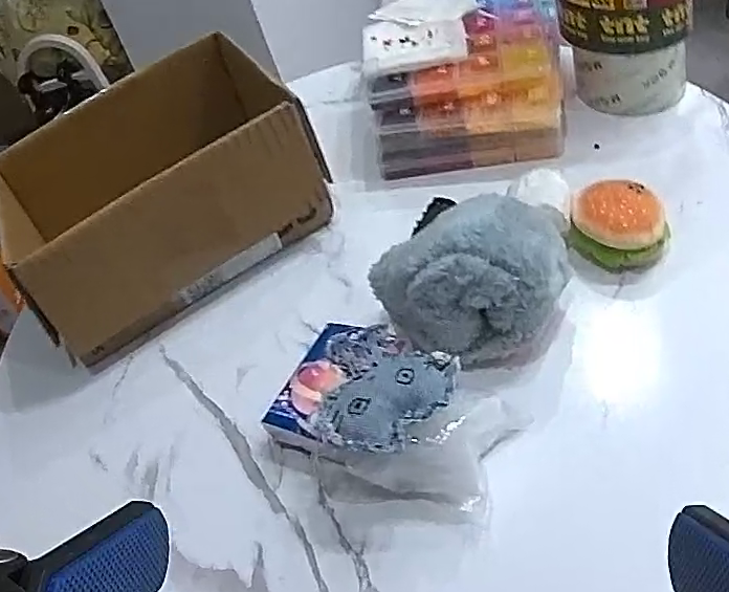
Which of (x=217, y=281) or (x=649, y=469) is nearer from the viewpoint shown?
(x=649, y=469)

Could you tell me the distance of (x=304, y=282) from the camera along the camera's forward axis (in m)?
0.497

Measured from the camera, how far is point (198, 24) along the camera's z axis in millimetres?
1176

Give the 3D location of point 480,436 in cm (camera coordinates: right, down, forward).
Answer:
(5.6, 6.8, 37.2)

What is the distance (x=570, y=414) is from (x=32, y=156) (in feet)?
1.384

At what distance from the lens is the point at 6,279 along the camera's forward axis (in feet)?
4.811

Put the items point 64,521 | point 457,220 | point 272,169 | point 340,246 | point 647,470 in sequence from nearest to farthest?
point 647,470
point 457,220
point 64,521
point 272,169
point 340,246

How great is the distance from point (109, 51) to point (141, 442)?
996 mm

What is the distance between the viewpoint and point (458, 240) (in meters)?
0.370

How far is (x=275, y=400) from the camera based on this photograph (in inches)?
16.00

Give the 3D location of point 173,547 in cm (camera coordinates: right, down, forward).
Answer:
(-10.1, 13.0, 38.5)

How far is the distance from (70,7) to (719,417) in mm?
1204

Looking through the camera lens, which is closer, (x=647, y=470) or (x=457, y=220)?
(x=647, y=470)

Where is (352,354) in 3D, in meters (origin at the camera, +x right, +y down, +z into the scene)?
(-0.006, 0.027, 0.367)

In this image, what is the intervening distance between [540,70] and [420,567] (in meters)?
0.325

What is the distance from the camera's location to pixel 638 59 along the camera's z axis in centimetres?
49.5

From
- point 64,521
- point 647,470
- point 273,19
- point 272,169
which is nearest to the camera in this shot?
point 647,470

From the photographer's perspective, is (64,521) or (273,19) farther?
(273,19)

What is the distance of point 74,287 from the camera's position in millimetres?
449

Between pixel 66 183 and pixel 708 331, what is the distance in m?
0.462

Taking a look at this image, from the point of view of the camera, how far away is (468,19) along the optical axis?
0.554m

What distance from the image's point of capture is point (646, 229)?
41.1 centimetres

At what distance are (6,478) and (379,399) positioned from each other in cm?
26.9
